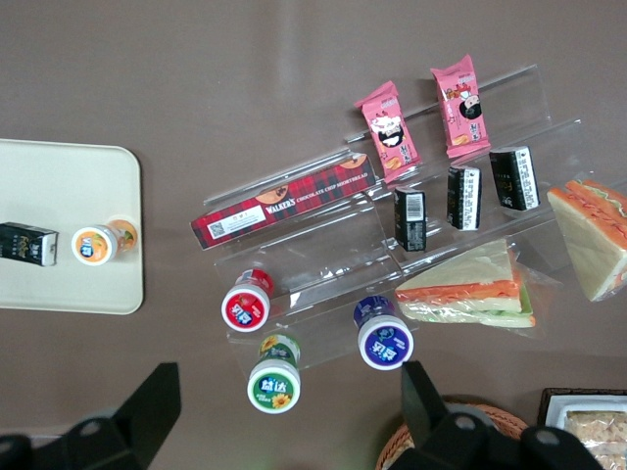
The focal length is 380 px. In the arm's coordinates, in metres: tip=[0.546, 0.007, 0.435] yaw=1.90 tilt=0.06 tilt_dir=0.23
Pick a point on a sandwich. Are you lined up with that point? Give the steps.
Sandwich: at (594, 235)
Going straight down, the gripper lands at: (314, 218)
Error right in the image ≈ 0.286 m
Error up in the image ≈ 0.006 m (measured parallel to the ground, though from here the point appears below the landing spot)
Image right, in the arm's axes = (cos(yaw), sin(yaw)) = (cos(1.90), sin(1.90)) = (-0.323, 0.946)
Image up, in the arm's axes = (-sin(yaw), cos(yaw)) = (-0.946, -0.323)
Move = error right × image right + error up × image up = 0.286 × (-0.323, 0.946) + 0.006 × (-0.946, -0.323) = (-0.098, 0.269) m
Target = tip + move = (0.546, 0.007) + (-0.098, 0.269) = (0.448, 0.276) m
Distance to move = √((-0.098)² + 0.269²) = 0.286 m
Lined up (within 0.02 m)? 0.286 ≥ 0.02, so no
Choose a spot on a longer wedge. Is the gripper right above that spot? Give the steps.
Longer wedge: at (471, 291)
Going straight down, the gripper lands at: (314, 218)
Error right in the image ≈ 0.162 m
Error up in the image ≈ -0.047 m
Image right, in the arm's axes = (cos(yaw), sin(yaw)) = (cos(1.90), sin(1.90)) = (-0.323, 0.946)
Image up, in the arm's axes = (-sin(yaw), cos(yaw)) = (-0.946, -0.323)
Move = error right × image right + error up × image up = 0.162 × (-0.323, 0.946) + (-0.047) × (-0.946, -0.323) = (-0.008, 0.168) m
Target = tip + move = (0.546, 0.007) + (-0.008, 0.168) = (0.538, 0.175) m
Distance to move = √((-0.008)² + 0.168²) = 0.168 m
Lined up (within 0.02 m)? 0.168 ≥ 0.02, so no
